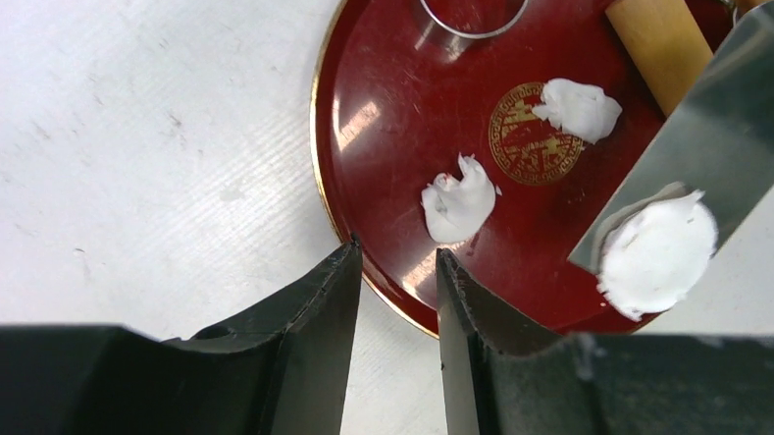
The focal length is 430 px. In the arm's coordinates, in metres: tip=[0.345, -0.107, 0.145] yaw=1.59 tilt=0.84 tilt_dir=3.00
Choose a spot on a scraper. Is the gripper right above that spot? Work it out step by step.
Scraper: at (744, 123)
Spot straight below the gripper: (369, 220)
Offset right in the image ≈ 0.157 m
Offset up in the image ≈ 0.053 m
Image right, in the arm's axes = (cos(yaw), sin(yaw)) = (cos(1.59), sin(1.59)) = (-0.019, 1.000)
Image up, in the arm's axes = (-sin(yaw), cos(yaw)) = (-1.000, -0.019)
Move = offset right × image right + offset up × image up = 0.157 × (-0.019, 1.000) + 0.053 × (-1.000, -0.019) = (-0.056, 0.156) m
Target = tip + move = (0.345, -0.107) + (-0.056, 0.156) = (0.289, 0.049) m
Length of the move = √((-0.056)² + 0.156²) = 0.166 m
Lined up (within 0.02 m)? 0.166 ≥ 0.02, so no
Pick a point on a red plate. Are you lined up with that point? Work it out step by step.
Red plate: at (414, 105)
Spot straight below the gripper: (369, 220)
Offset right in the image ≈ 0.028 m
Offset up in the image ≈ 0.074 m
Image right, in the arm's axes = (cos(yaw), sin(yaw)) = (cos(1.59), sin(1.59)) = (-0.019, 1.000)
Image up, in the arm's axes = (-sin(yaw), cos(yaw)) = (-1.000, -0.019)
Move = offset right × image right + offset up × image up = 0.028 × (-0.019, 1.000) + 0.074 × (-1.000, -0.019) = (-0.075, 0.027) m
Target = tip + move = (0.345, -0.107) + (-0.075, 0.027) = (0.270, -0.080) m
Length of the move = √((-0.075)² + 0.027²) = 0.080 m
Lined up (within 0.02 m)? 0.080 ≥ 0.02, so no
